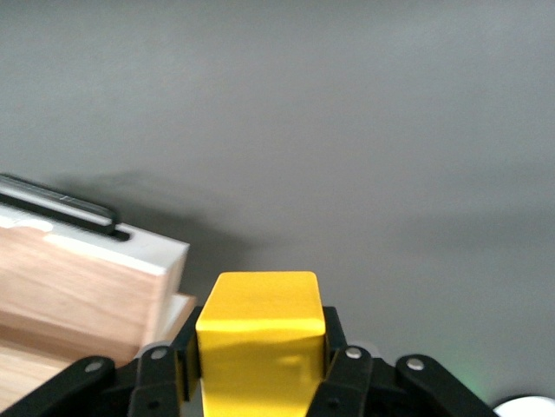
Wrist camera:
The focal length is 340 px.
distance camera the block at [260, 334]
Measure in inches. 4.9
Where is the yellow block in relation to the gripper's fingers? Between the fingers
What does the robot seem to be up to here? It seems to be holding or picking up a yellow block.
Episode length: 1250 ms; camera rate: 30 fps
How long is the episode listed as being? The episode length is listed as 1250 ms.
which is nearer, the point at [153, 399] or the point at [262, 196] point at [153, 399]
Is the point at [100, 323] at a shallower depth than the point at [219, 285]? No.
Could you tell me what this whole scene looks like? A black gripper is around a bright yellow block above a plain grey surface. On the left is a pale wooden box-like piece with a white face and a dark bar-shaped handle. Part of a round white object peeks in at the bottom right corner.
